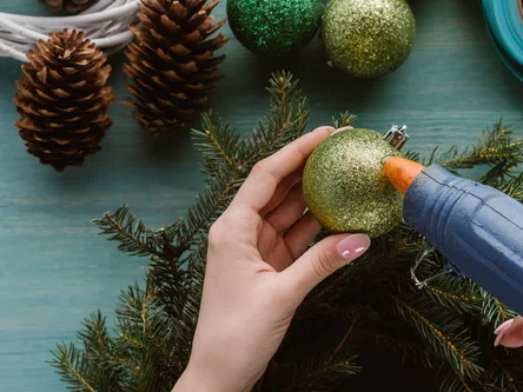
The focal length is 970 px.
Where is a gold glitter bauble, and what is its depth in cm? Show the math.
Pixel: (352, 184)
Opposite edges: (337, 133), (371, 237)
Size in pixels = sqrt((371 - 337)^2 + (237 - 133)^2) = 109 px
Actual size ≈ 5.8 cm
Distance from the camera = focal length * actual size / size in pixels = 970 * 5.8 / 109 = 51.6 cm
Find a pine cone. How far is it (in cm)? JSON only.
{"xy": [173, 54], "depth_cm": 63.5}
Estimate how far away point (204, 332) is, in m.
0.549
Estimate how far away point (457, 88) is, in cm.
70.2
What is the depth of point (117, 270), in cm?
69.2
